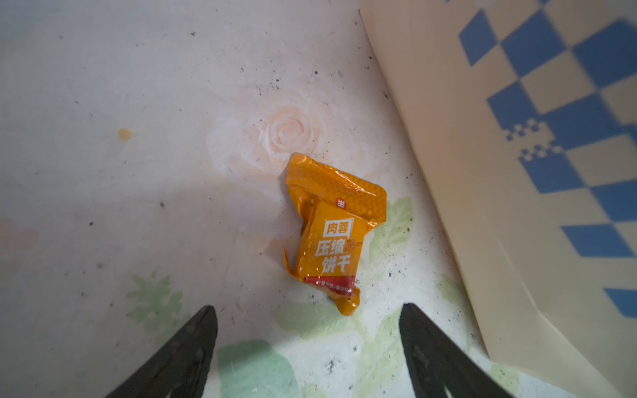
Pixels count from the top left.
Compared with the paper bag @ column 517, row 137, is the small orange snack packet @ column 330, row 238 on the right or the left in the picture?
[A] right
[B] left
[B] left
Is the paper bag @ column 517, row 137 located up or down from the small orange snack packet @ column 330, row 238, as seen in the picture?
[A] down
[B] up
[B] up
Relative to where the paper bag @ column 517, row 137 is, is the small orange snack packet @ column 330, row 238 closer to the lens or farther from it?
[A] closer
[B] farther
[B] farther
